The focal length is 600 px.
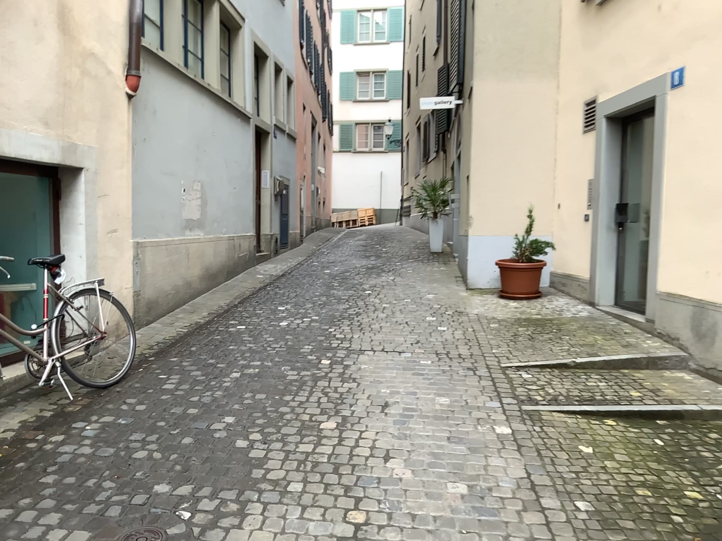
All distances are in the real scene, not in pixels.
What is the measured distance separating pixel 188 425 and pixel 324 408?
82cm

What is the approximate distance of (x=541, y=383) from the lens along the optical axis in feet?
14.0

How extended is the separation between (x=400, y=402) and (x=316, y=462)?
0.96 metres

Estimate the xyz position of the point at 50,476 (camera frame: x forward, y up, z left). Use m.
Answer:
(2.86, -0.98, 1.45)

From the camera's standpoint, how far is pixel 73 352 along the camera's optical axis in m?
3.97

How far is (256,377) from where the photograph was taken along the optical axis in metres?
4.36

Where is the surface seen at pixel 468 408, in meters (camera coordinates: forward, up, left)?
(3.79, -0.87, -0.71)

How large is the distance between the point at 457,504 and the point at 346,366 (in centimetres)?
203

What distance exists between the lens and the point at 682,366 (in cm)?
474

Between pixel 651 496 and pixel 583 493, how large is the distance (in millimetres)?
323

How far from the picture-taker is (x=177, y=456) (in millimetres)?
3102

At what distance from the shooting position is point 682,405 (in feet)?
12.8

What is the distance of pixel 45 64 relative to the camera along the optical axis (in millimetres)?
4105

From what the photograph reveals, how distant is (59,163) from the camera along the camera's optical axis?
4.29 m

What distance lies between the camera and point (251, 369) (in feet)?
15.0

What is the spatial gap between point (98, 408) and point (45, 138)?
74.5 inches

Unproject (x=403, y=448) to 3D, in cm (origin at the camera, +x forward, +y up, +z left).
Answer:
(321, -95, -26)
